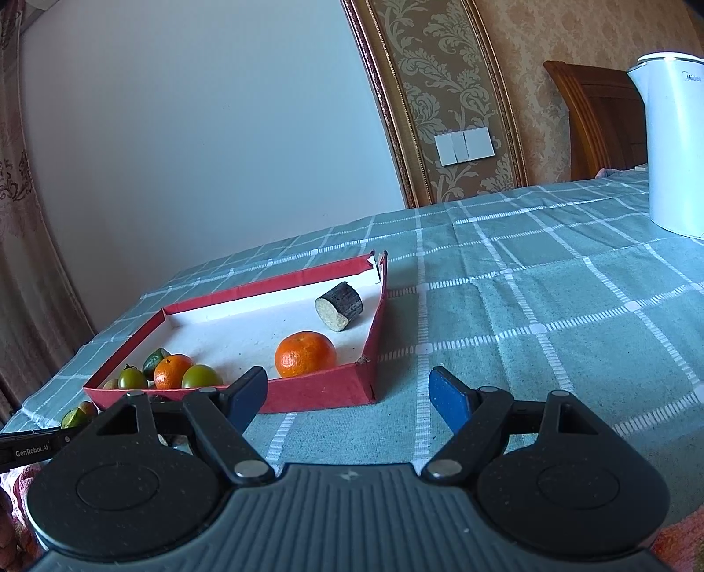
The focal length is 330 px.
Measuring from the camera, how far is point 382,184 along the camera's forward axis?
897mm

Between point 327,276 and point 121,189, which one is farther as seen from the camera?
point 121,189

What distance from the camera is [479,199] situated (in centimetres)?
59.5

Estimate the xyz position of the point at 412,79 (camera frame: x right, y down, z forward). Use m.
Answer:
(0.174, -0.585, 0.753)

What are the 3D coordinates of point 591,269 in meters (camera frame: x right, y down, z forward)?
(0.240, -0.025, 0.260)

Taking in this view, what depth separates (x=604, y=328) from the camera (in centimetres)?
18.8

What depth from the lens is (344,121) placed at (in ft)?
2.723

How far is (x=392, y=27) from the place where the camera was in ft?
2.259

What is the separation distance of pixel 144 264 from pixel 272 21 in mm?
880

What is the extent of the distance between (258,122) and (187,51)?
1.222 ft

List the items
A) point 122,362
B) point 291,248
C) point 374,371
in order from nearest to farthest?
point 374,371 → point 122,362 → point 291,248

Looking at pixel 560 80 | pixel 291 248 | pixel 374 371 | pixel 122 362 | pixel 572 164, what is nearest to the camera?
pixel 374 371

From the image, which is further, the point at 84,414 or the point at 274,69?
the point at 274,69

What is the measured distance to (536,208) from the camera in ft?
1.499

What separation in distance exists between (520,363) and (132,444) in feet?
0.693

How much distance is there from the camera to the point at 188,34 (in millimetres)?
701

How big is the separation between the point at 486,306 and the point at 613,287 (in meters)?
0.124

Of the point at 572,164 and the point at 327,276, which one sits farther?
the point at 572,164

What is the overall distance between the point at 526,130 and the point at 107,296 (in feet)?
5.147

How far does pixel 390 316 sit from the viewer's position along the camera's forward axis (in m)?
0.300

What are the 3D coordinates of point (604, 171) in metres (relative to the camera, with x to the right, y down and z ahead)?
(0.799, -0.382, 0.744)

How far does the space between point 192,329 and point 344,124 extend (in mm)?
702

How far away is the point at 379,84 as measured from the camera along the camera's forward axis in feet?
2.441
